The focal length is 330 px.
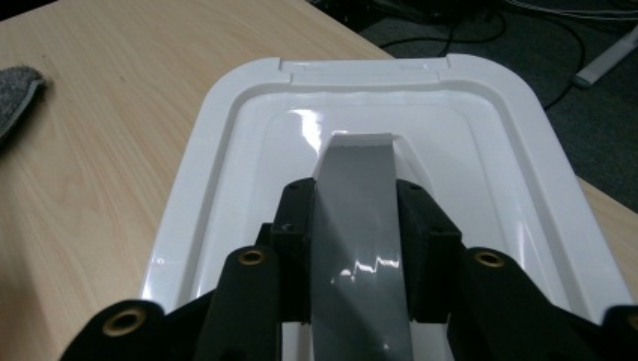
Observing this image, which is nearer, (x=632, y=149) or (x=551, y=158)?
(x=551, y=158)

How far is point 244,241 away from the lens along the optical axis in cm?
12.5

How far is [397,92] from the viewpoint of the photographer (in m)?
0.170

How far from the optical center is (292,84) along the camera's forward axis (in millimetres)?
173

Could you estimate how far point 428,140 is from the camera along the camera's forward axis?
15.2 centimetres

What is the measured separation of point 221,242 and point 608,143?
1482mm

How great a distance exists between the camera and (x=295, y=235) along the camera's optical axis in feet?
0.233

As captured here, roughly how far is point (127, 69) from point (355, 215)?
410 millimetres

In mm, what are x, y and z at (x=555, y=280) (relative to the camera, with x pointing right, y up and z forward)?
(74, -31, 101)

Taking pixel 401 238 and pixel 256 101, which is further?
pixel 256 101

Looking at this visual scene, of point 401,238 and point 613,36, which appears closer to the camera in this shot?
point 401,238

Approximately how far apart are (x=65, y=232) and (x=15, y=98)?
6.52 inches

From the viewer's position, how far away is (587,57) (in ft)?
4.549

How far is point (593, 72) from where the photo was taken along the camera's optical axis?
4.162ft

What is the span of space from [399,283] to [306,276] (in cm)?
2.2

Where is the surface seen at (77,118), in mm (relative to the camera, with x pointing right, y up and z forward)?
(-259, 67, 348)

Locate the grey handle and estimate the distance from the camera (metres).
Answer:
(358, 226), 0.083 metres

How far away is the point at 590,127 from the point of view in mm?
1191
